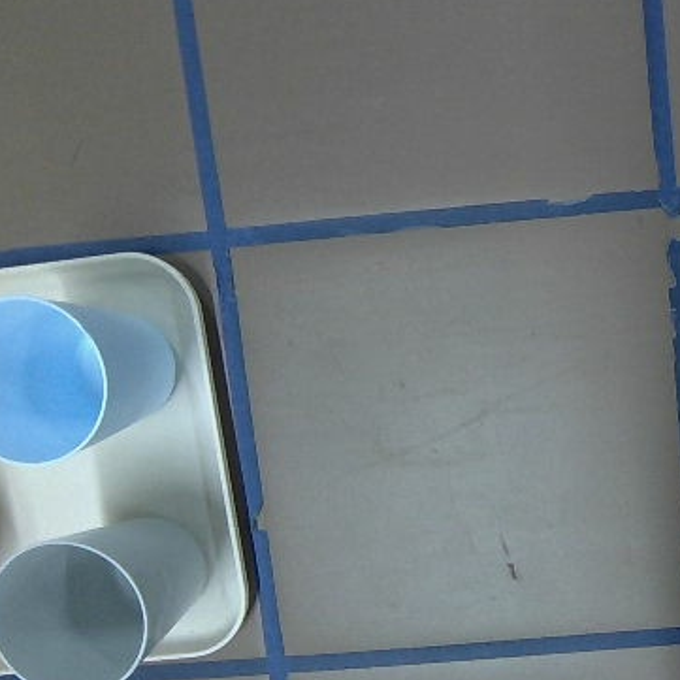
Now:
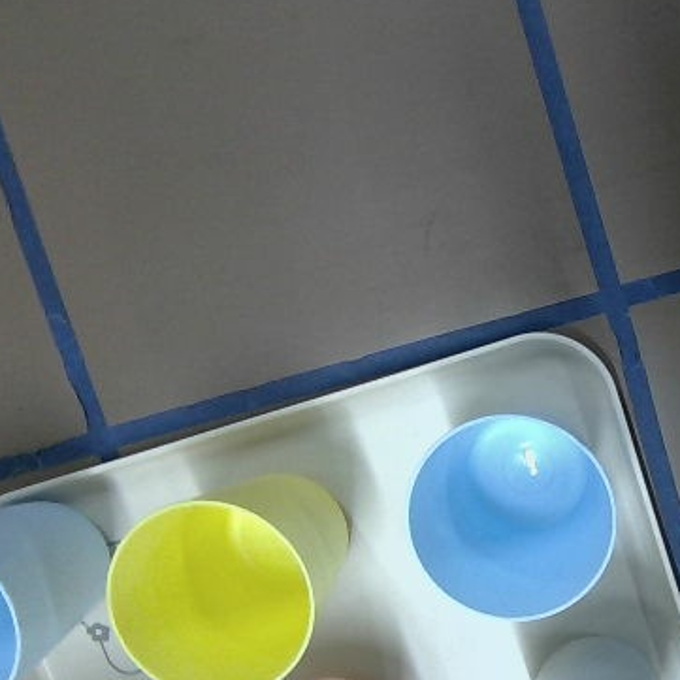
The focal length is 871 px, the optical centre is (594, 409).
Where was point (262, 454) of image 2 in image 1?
out of view
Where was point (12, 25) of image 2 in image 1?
out of view
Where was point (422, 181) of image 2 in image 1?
[76, 114]
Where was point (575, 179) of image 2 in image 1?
[198, 135]
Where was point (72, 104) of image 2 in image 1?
out of view
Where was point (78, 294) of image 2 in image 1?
out of view
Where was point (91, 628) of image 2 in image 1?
out of view
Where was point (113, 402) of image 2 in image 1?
out of view
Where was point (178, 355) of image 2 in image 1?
out of view
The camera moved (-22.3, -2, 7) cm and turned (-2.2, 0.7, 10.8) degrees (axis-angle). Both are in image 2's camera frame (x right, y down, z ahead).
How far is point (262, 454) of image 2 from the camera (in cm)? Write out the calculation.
In image 1: out of view, so can't triangulate
Depth ~ 38.0 cm
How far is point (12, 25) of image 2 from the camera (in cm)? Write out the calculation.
In image 1: out of view, so can't triangulate
Depth ~ 35.0 cm
